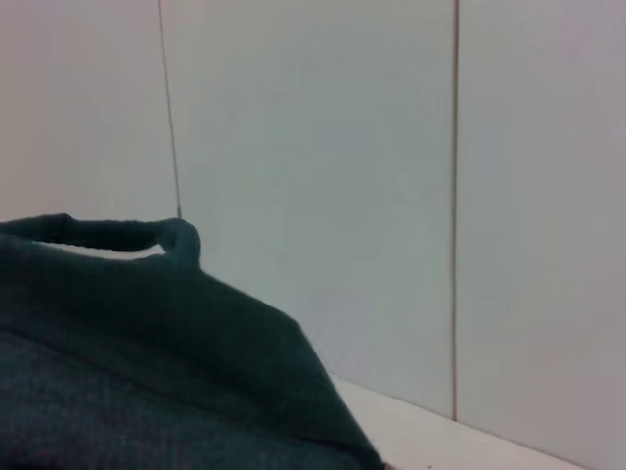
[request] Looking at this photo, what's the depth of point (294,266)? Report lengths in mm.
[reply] 562 mm
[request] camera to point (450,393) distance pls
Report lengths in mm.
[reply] 462 mm
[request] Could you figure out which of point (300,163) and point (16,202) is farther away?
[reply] Point (16,202)
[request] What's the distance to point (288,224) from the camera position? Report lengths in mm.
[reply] 556 mm
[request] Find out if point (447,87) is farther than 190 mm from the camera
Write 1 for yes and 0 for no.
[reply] 1
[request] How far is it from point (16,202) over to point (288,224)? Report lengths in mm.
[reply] 732 mm
